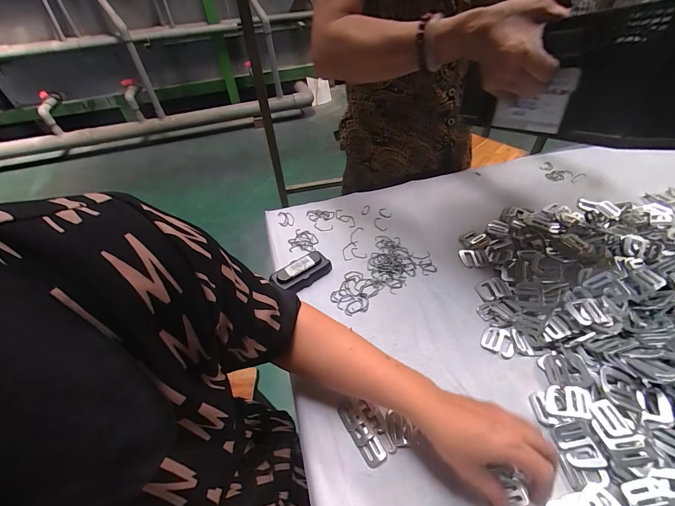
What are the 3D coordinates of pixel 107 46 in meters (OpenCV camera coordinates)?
(-1.524, -1.371, 2.053)

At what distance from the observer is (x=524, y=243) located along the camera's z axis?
0.555 meters

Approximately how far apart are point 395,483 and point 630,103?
18.06 inches

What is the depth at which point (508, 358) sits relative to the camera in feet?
1.420

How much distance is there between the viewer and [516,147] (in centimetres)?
117.0

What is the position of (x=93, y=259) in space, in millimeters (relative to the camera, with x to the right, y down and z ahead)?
(-129, 4, 164)

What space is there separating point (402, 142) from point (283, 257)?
37.0 cm

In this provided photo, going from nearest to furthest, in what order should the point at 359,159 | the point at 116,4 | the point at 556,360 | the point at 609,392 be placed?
the point at 609,392 → the point at 556,360 → the point at 359,159 → the point at 116,4

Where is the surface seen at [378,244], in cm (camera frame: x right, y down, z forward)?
(7.8, -1.7, 58.8)

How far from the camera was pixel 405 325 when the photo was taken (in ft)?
1.541

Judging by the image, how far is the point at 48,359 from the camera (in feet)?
0.474

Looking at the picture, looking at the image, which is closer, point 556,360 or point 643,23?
point 643,23

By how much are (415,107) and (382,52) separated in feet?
0.806

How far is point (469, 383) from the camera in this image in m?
0.412

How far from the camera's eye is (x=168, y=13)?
1853 mm

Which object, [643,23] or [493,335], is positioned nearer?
[643,23]

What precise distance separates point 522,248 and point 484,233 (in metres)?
0.072

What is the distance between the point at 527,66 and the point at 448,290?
31.9 cm

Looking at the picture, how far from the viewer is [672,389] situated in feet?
1.199

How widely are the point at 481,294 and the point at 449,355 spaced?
0.124 m

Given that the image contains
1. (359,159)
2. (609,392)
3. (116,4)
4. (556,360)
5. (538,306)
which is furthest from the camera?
(116,4)

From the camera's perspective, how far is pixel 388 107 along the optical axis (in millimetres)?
648
